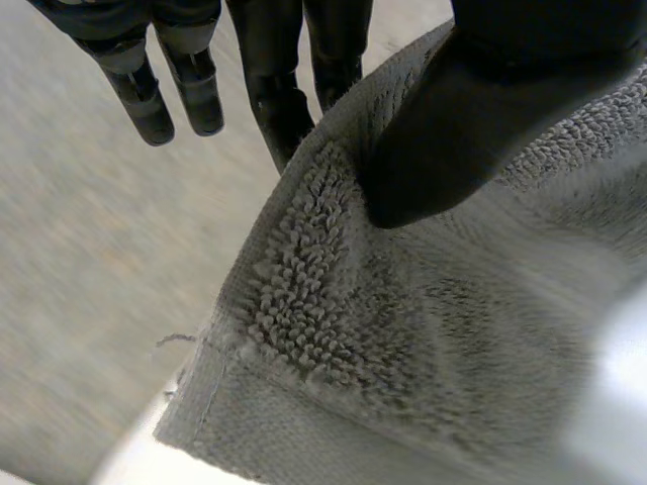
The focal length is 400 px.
Assess if the spot at pixel x=60, y=163 is at a larger distance from the camera than the spot at pixel x=211, y=285. Return a boolean.
Answer: False
What depth does the camera see the spot at pixel x=116, y=209 at? Round it.
Answer: Looks like 49 centimetres.
How far is the spot at pixel x=182, y=164 from where the picture was taken? Round it.
Answer: Estimated at 52 centimetres.
Can you tell how far the spot at pixel x=55, y=372 is from the camera? Round it.
Answer: The spot at pixel x=55, y=372 sits about 47 centimetres away.
Distance of the spot at pixel x=100, y=418 from the lens? Round it.
Answer: The spot at pixel x=100, y=418 sits about 50 centimetres away.
Range to the spot at pixel x=224, y=53? Round it.
Answer: It's about 53 centimetres away.
